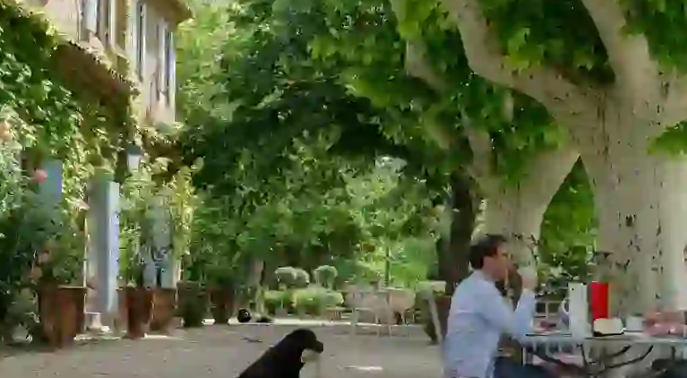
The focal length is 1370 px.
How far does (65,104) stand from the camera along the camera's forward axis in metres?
20.6

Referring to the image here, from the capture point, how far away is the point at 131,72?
27.4 m

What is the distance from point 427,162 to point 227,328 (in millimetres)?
8292

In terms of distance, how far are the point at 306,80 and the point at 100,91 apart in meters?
4.90

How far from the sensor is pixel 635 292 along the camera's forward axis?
1058 cm

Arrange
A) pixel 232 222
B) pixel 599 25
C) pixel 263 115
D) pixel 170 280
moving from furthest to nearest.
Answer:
pixel 232 222, pixel 170 280, pixel 263 115, pixel 599 25

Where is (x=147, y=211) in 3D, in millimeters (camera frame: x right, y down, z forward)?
(-3372, 394, 23445)

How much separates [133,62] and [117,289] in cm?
634

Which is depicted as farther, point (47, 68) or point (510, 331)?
point (47, 68)

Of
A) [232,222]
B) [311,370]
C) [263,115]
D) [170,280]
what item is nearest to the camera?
[311,370]

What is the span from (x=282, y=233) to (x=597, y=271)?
27.9 metres

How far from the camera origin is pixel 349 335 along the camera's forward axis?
85.4 feet

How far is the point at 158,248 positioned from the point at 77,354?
6.76 meters

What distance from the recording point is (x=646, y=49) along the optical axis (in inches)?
396

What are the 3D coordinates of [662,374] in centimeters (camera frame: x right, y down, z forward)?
(179, 104, 778)

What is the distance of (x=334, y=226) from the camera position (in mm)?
41959

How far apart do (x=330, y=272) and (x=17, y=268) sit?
99.4ft

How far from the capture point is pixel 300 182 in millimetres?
24945

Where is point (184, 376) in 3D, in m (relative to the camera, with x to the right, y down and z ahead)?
(-1.63, 1.92, 14.03)

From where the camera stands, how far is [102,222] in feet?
78.2

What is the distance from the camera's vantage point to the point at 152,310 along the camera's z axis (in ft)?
73.7

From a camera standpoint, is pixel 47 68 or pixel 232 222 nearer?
pixel 47 68

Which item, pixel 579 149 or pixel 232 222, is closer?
pixel 579 149
